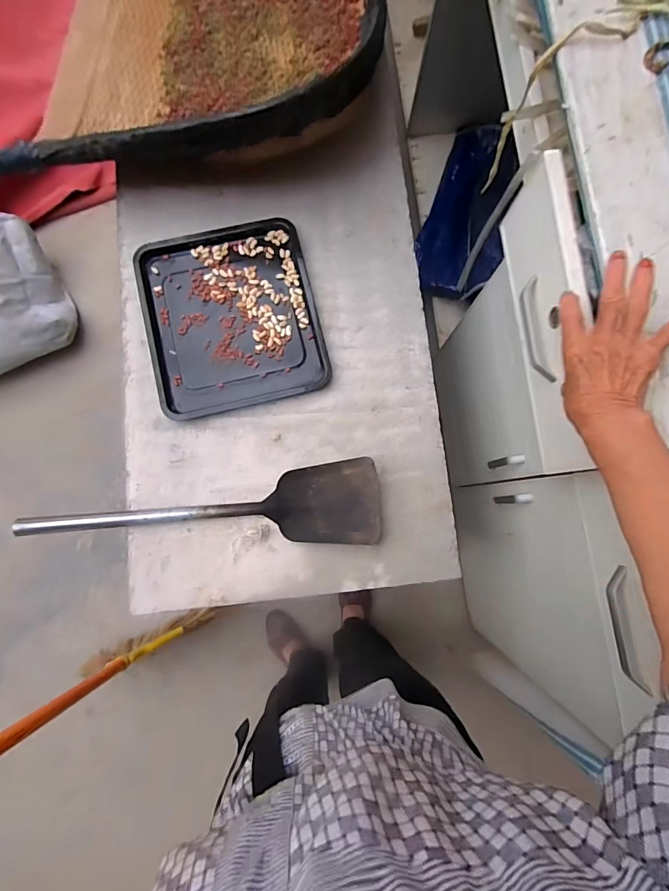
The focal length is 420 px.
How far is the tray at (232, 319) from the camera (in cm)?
67.8
